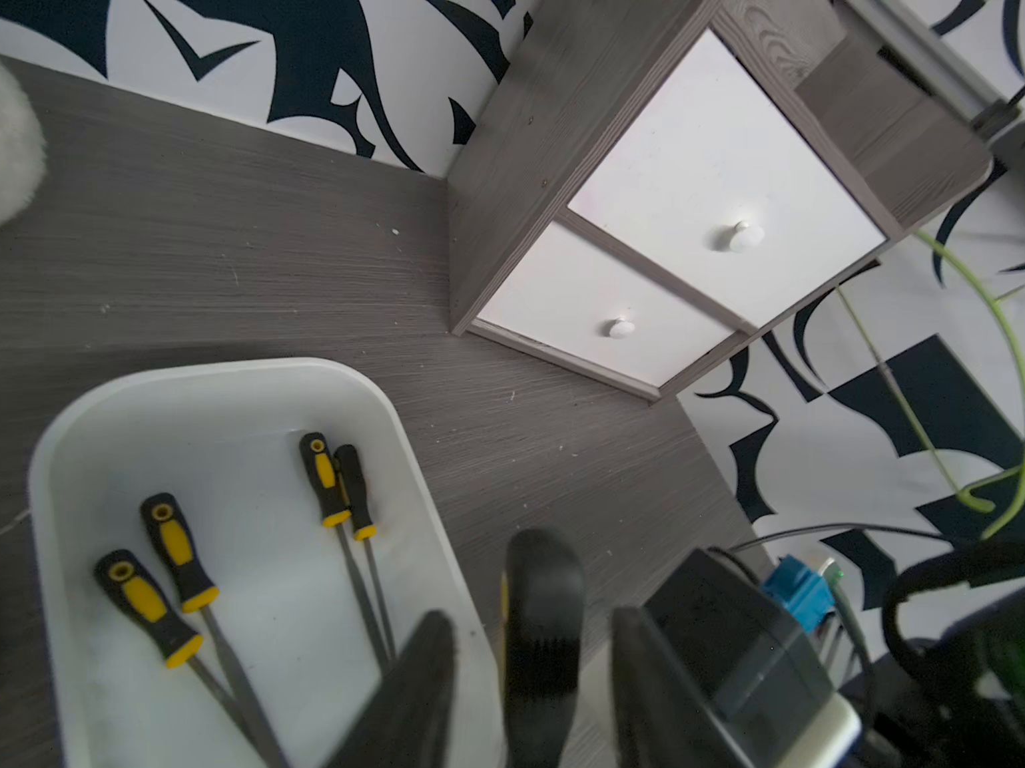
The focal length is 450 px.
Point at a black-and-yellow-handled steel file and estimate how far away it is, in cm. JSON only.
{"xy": [168, 528], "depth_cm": 23.2}
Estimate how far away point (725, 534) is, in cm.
58.9
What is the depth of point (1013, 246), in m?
0.494
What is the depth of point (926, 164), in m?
0.433
